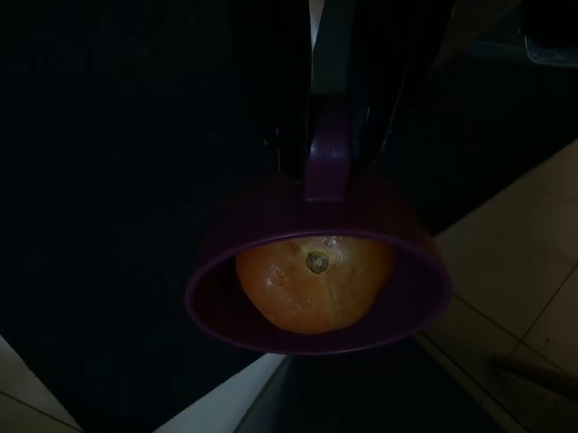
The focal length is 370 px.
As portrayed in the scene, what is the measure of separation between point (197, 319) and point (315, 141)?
7.5 centimetres

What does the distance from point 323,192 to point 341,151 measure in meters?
0.011

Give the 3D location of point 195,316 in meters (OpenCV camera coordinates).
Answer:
(-0.031, 0.033, 0.121)

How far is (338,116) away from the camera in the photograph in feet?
0.273

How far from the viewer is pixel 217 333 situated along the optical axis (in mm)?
133

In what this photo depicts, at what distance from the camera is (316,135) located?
8.2 centimetres

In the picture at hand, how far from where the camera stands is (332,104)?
85 millimetres

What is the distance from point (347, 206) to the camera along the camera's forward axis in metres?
0.086

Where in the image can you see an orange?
[316, 281]

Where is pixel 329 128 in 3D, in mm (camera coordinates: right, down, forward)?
(9, -20, 82)

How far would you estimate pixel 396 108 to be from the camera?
6.5cm

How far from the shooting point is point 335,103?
0.278 ft

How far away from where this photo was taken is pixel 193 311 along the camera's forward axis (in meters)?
0.119
